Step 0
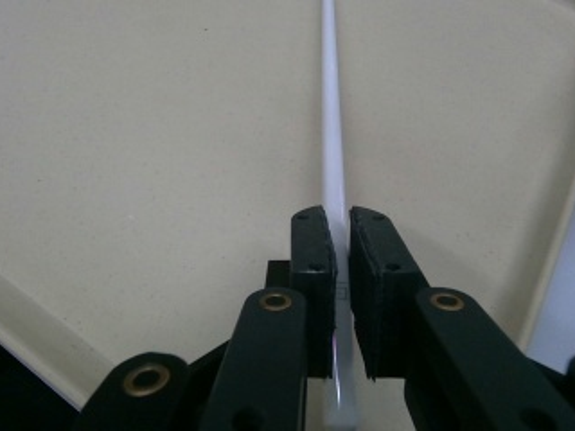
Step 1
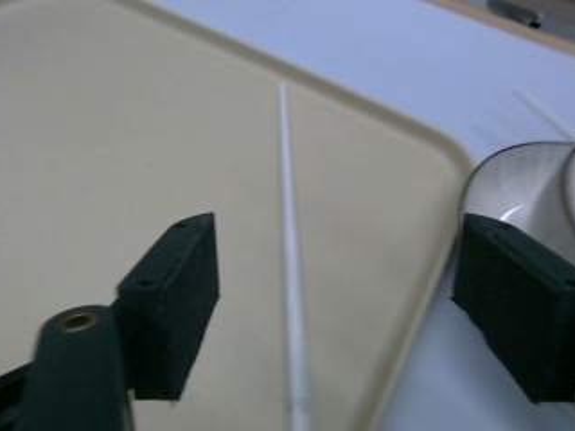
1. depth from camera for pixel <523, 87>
Approximately 12.7 inches
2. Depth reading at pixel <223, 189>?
Approximately 8.5 inches
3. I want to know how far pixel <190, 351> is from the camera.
Approximately 3.1 inches
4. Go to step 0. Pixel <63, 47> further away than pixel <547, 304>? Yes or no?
Yes
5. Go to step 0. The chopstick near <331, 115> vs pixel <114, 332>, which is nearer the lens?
Pixel <114, 332>
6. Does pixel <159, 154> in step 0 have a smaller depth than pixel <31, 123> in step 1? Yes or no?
Yes
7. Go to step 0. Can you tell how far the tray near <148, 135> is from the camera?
Approximately 6.0 inches
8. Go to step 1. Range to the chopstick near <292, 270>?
Approximately 7.4 inches
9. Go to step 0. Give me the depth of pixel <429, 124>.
Approximately 6.1 inches
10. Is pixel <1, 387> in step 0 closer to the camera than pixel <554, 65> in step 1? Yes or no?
Yes
